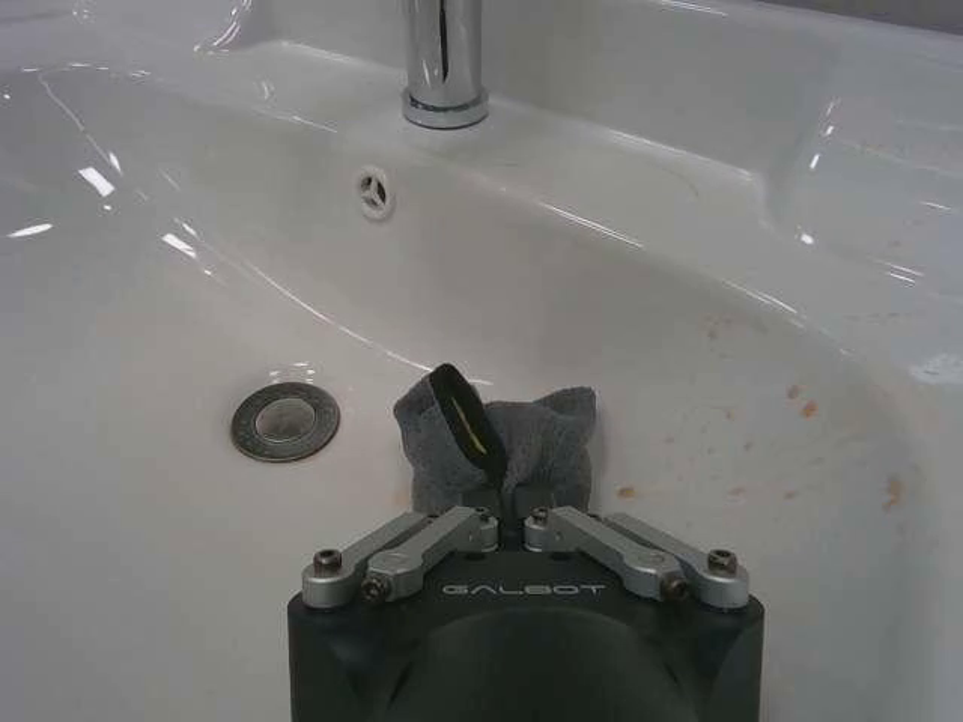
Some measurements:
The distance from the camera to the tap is thirty-two centimetres.
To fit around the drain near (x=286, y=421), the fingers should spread six centimetres.
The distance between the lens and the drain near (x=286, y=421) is thirty-three centimetres.
